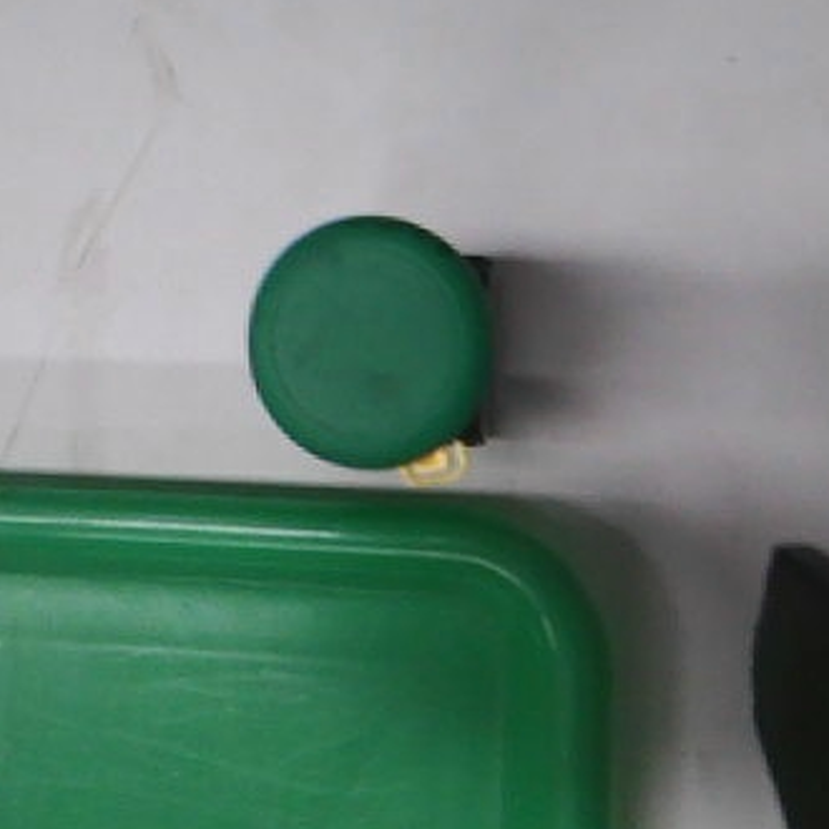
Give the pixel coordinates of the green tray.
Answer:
column 187, row 702
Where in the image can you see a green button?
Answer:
column 373, row 347
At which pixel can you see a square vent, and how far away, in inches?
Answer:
not visible
